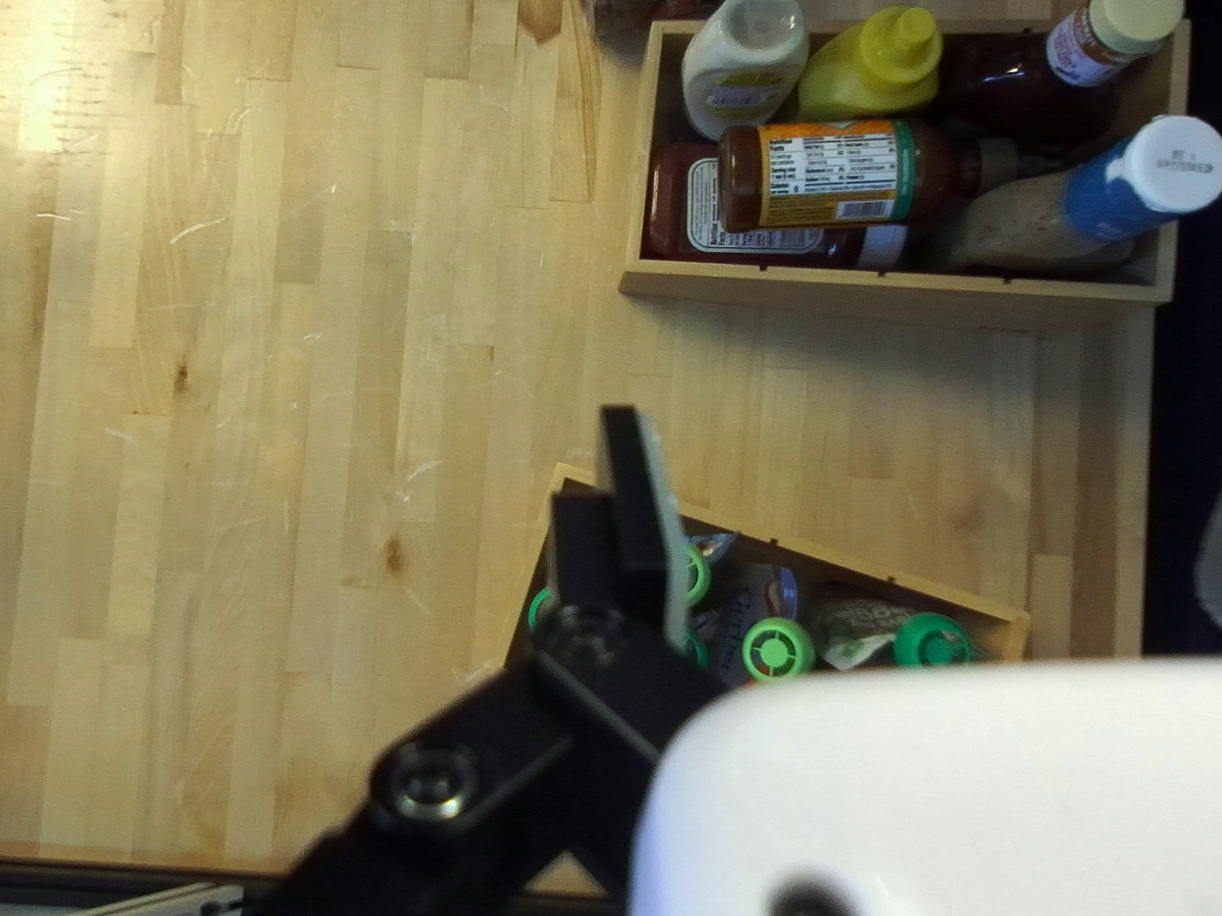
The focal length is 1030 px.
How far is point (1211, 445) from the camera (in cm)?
81.3
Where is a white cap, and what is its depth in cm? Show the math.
Pixel: (1175, 161)
Endpoints: (1136, 132), (1215, 198)
Size in the image = √((1215 − 1136)² + (198 − 132)²) = 103 px
True size ≈ 4.3 cm
Distance from the camera = focal length × true size ÷ size in the image = 1030 × 4.3 ÷ 103 = 43.0 cm
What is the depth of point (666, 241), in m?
0.584
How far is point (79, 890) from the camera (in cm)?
60.7
